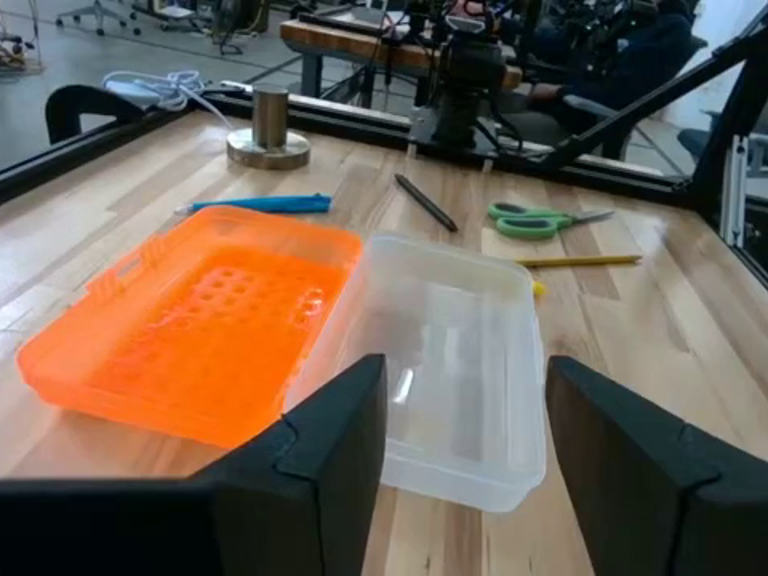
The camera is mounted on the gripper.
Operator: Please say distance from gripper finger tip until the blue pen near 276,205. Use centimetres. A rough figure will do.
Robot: My estimate: 43 centimetres.
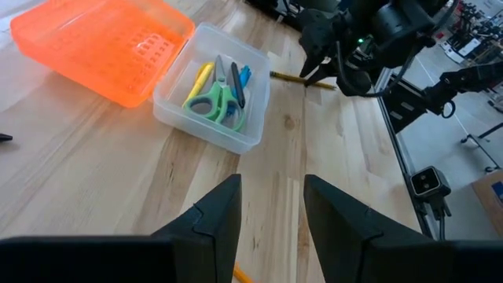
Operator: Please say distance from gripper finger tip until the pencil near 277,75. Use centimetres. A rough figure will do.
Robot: My estimate: 41 centimetres.
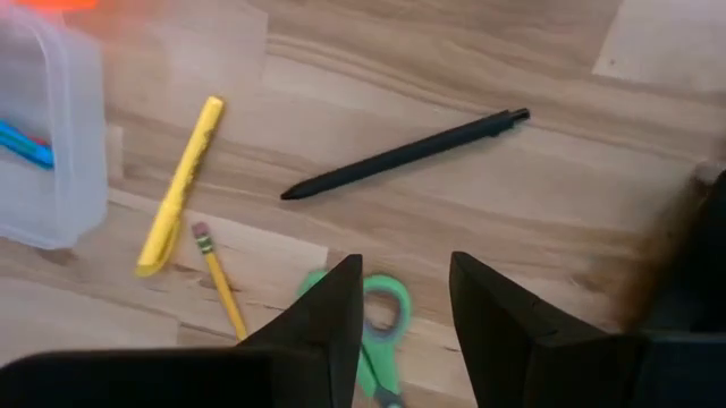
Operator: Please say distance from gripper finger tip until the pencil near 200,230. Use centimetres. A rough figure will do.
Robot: My estimate: 18 centimetres.
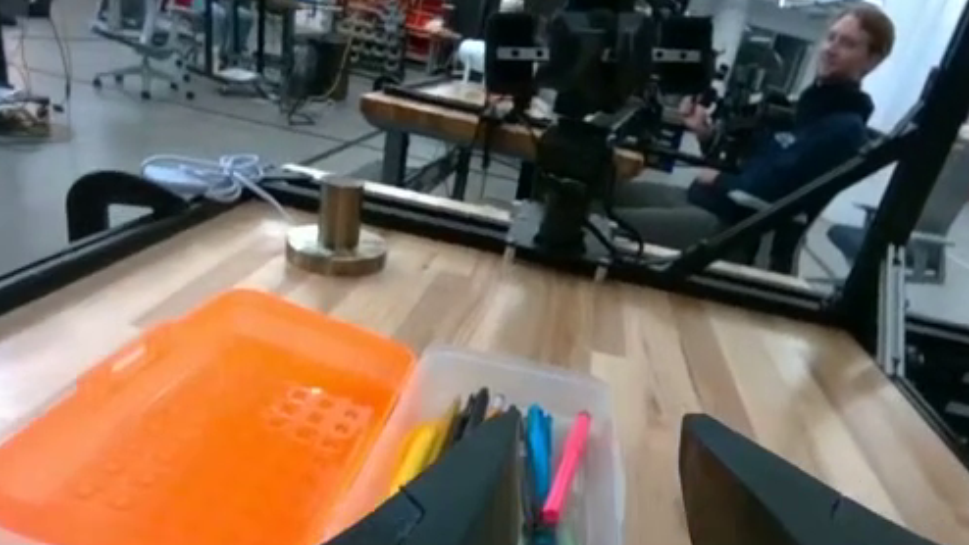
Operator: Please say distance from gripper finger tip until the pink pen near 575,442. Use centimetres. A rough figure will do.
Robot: My estimate: 30 centimetres.
